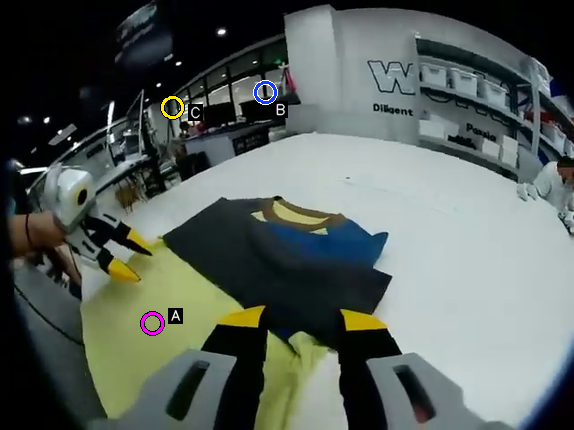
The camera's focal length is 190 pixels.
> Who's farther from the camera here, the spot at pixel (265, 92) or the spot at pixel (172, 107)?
spot at pixel (172, 107)
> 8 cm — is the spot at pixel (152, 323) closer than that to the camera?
No
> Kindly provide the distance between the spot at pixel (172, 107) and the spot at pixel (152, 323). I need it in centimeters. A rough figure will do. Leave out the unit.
673
